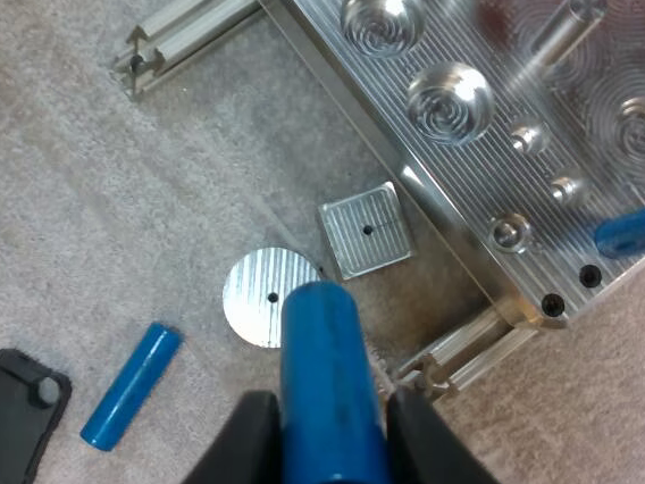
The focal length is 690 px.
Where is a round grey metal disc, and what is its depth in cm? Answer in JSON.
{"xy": [253, 295], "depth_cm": 33.7}
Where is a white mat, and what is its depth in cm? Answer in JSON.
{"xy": [38, 131], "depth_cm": 37.3}
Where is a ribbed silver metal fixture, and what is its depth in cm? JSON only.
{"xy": [469, 61], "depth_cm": 32.8}
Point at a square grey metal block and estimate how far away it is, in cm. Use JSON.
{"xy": [368, 232], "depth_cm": 34.3}
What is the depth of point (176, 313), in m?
0.362
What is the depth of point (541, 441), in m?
0.360
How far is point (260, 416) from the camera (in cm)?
9.9
